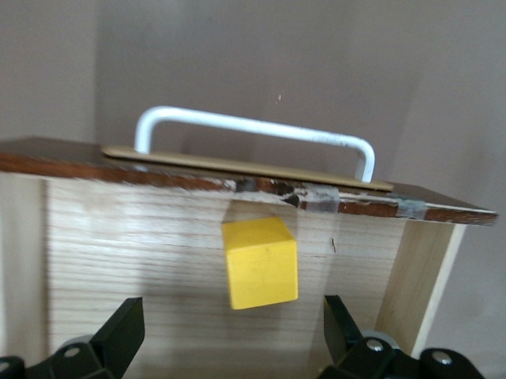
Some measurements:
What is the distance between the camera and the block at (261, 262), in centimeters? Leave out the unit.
19.8
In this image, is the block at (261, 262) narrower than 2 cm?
No
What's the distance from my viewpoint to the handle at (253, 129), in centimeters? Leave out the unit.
19.7
